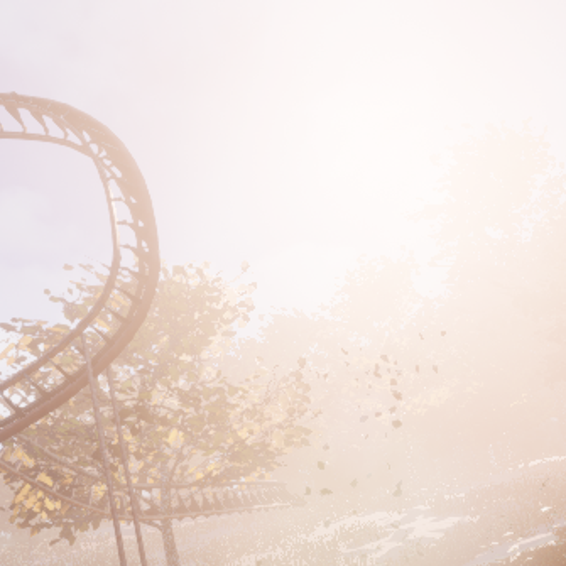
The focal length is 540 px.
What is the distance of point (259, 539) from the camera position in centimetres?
4751

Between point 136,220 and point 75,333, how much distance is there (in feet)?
18.0

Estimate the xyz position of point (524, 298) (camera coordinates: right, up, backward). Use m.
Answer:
(23.98, -1.56, -50.94)

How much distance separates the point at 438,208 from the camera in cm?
6563

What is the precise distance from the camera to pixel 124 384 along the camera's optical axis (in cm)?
2957

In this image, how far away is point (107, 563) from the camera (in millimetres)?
53761

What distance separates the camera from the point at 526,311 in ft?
164

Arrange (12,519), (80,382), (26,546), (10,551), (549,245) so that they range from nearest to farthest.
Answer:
(80,382), (12,519), (549,245), (10,551), (26,546)

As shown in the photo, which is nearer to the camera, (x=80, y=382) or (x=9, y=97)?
(x=80, y=382)

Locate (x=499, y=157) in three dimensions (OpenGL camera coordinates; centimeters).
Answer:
(2527, 1408, -6253)

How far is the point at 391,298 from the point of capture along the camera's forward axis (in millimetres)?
58955

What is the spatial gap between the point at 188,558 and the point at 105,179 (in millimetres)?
42159

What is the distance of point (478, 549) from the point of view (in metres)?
28.7

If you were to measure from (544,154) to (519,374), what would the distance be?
82.4 feet

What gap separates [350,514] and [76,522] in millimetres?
32320

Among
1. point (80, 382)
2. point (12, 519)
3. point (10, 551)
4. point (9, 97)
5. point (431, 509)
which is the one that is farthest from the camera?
point (10, 551)

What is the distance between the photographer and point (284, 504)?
35.2 meters

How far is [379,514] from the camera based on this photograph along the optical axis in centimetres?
4906

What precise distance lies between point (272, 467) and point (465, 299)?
3658 cm

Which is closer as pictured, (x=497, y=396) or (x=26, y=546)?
(x=497, y=396)

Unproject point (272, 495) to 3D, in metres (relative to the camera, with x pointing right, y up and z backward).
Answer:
(-0.64, -15.15, -36.81)

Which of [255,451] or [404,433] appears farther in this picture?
[404,433]

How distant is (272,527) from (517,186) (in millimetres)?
47678
